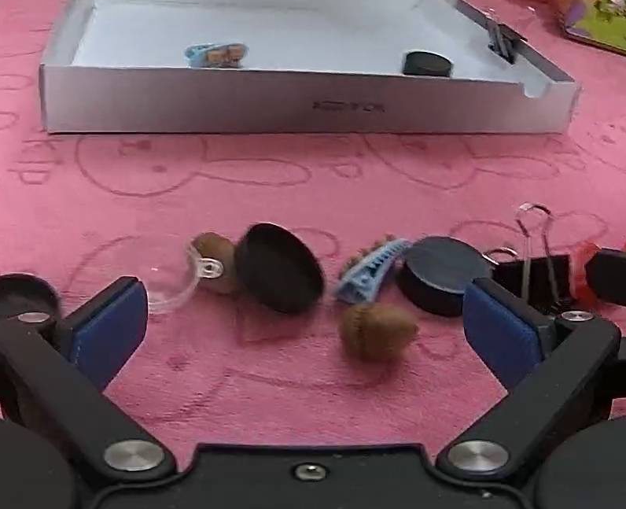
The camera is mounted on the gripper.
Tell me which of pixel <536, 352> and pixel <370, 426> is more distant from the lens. pixel <370, 426>
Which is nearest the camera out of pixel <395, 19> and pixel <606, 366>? pixel <606, 366>
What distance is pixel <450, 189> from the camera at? 0.274 m
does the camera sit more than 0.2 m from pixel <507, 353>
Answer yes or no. no
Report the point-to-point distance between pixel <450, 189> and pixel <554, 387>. 0.205 m
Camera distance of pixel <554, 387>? 0.078 m
